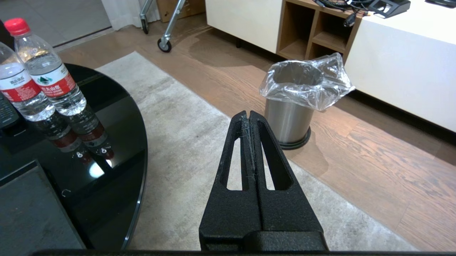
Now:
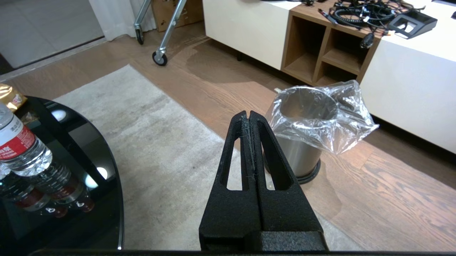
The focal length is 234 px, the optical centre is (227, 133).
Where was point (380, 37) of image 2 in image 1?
[361, 17]
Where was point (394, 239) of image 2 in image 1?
[373, 192]
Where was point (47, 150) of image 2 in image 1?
[83, 97]
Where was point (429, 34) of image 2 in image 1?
[404, 15]
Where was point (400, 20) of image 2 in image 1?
[379, 2]
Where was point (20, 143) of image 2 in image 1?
[66, 84]
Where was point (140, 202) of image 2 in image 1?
[150, 164]
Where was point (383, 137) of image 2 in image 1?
[367, 112]
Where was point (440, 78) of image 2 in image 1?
[411, 51]
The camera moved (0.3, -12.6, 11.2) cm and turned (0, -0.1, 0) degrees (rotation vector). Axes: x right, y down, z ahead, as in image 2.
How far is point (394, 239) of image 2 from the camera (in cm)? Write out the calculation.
Same point in image 1: (373, 192)
Lens distortion: small
With the camera's turn undone = (373, 192) rotated by (0, 0.1, 0) degrees = (374, 192)
Parallax in y = 192 - 239 = -47 px
Pixels from centre = 192 - 133 = 59 px
Depth = (focal length * move down - pixels from centre * move ahead) / parallax = (234 * (-12.6) - 59 * 11.2) / (-47) = (-2948.4 - 660.8) / (-47) = -3609.2 / (-47) = 76.8 cm
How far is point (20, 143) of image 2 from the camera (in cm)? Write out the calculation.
Same point in image 1: (66, 84)
Lens distortion: small
With the camera's turn undone = (66, 84) rotated by (0, 0.1, 0) degrees = (67, 84)
Parallax in y = 84 - 143 = -59 px
Pixels from centre = 84 - 133 = -49 px
Depth = (focal length * move down - pixels from centre * move ahead) / parallax = (234 * (-12.6) - (-49) * 11.2) / (-59) = (-2948.4 - (-548.8)) / (-59) = -2399.6 / (-59) = 40.7 cm
